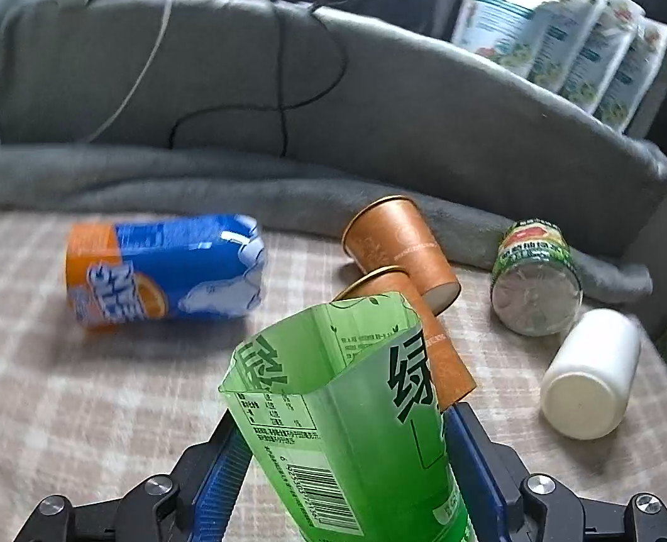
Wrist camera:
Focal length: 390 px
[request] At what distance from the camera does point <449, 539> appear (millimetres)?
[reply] About 99 millimetres.
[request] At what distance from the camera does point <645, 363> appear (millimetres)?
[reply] About 334 millimetres.
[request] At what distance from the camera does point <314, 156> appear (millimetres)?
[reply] About 354 millimetres.
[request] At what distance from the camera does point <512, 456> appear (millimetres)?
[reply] About 81 millimetres.
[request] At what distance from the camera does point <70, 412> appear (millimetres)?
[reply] About 167 millimetres.
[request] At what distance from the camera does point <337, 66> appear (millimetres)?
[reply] About 300 millimetres.
